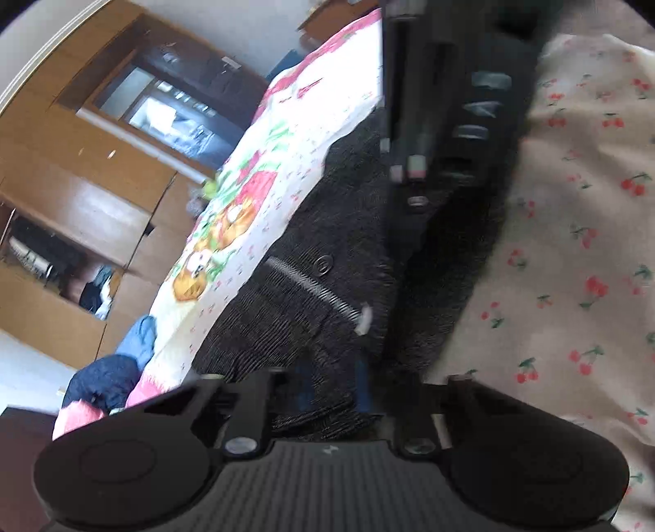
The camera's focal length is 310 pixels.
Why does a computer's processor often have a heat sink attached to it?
A heat sink draws heat away from the processor so it doesn't overheat.
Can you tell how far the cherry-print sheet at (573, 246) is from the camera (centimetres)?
10.8 cm
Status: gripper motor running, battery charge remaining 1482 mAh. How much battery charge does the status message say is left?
1482 mAh
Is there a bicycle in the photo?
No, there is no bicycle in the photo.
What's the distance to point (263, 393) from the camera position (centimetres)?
8.7 cm
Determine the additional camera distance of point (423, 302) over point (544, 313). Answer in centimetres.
4.8 cm
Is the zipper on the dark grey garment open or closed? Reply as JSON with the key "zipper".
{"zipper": "closed"}
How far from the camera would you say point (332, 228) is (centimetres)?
22.4 cm
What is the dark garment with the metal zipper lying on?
A bed with printed bedding
